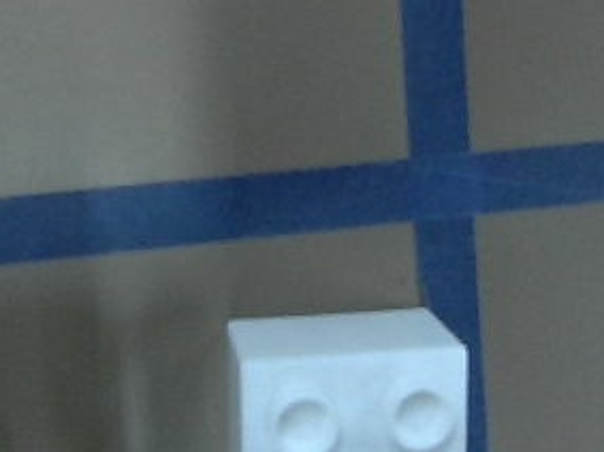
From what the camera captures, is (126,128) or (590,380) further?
(590,380)

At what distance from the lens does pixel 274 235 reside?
0.156m

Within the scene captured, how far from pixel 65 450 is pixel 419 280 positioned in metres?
0.061

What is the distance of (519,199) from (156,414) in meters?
0.067

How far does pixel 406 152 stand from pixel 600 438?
0.198ft

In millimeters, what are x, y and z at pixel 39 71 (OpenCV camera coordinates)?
(-39, -23, 146)

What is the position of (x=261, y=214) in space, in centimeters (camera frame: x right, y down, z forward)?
(-0.6, -0.2, 15.5)

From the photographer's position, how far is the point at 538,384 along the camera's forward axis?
0.553ft

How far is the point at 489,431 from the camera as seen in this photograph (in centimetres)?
16.9

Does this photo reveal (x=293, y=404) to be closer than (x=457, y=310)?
Yes

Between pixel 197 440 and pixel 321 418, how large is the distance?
2.9 cm

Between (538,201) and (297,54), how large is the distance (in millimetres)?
47

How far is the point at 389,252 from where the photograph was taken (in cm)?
16.0

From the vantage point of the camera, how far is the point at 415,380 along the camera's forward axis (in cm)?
14.1

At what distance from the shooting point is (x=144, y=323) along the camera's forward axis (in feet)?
0.510

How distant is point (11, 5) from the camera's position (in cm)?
14.3

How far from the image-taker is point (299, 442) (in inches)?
5.47

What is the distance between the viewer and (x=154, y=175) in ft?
0.497

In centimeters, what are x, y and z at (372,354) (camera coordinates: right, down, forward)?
(1.0, 1.8, 14.0)
